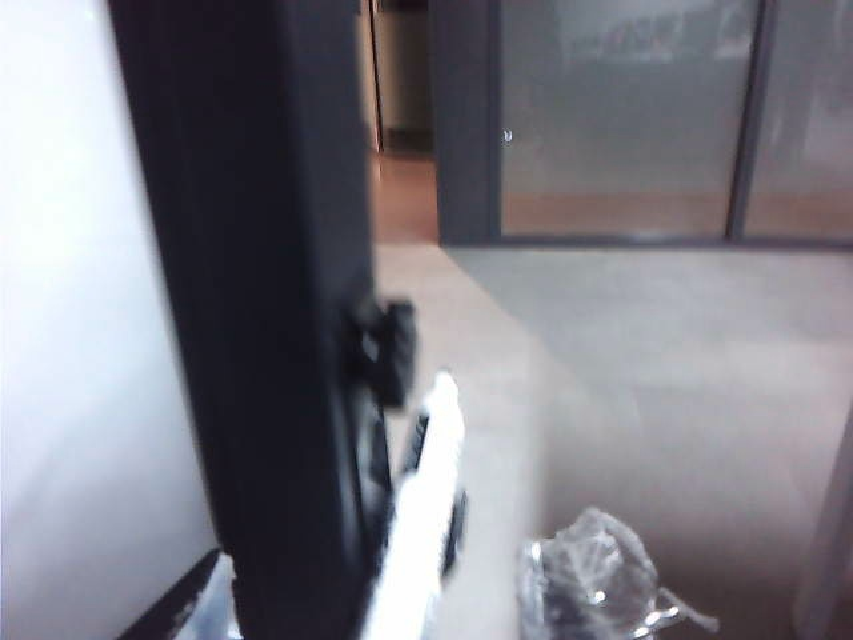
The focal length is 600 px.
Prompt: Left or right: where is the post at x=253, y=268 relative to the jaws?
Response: Left

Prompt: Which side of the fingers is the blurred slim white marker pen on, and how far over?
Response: Right by 0.6 centimetres

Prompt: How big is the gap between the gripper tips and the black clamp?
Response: Roughly 3.6 centimetres

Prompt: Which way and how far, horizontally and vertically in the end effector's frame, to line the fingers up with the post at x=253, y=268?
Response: Left by 2.2 centimetres, then up by 3.6 centimetres

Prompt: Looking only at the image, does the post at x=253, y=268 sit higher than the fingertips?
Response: Yes

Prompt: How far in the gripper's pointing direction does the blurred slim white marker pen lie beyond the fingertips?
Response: Roughly 3.4 centimetres

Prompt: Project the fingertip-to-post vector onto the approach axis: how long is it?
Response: Roughly 2.7 centimetres

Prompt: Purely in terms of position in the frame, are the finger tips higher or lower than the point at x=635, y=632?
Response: Higher

